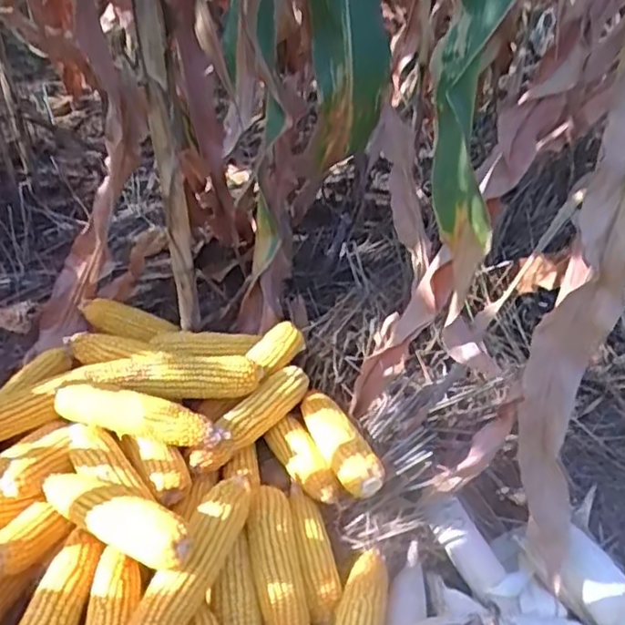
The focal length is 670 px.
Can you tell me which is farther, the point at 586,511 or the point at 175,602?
the point at 586,511

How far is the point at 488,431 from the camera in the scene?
2.763 feet

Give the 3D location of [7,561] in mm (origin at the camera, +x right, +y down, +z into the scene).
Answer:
(-362, 296, 792)

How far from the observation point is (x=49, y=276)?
129.9 centimetres

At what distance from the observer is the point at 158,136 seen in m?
1.01

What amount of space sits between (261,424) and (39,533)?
1.021 ft

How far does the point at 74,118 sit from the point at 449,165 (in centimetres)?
137.5

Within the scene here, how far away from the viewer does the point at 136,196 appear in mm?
1487

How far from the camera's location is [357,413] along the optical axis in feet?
3.10

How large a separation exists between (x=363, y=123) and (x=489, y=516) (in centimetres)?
62.2

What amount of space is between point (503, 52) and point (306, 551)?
1.63 meters

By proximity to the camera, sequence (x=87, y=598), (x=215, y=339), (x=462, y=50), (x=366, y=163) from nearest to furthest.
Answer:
(x=462, y=50) → (x=87, y=598) → (x=215, y=339) → (x=366, y=163)

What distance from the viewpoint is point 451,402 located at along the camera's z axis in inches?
42.36

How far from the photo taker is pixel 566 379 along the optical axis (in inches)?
29.52

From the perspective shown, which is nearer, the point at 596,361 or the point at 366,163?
the point at 596,361

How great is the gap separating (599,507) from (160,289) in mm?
822

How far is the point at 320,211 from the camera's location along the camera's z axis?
1.59 m

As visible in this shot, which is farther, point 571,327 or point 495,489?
point 495,489

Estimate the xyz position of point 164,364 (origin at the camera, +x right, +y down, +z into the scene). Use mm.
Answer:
(-208, 73, 934)

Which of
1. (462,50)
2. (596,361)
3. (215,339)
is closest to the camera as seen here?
(462,50)

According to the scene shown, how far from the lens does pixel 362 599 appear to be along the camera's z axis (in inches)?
30.08

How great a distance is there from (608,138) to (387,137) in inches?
38.38

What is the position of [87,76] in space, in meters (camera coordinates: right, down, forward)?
(-0.583, -0.614, 1.730)
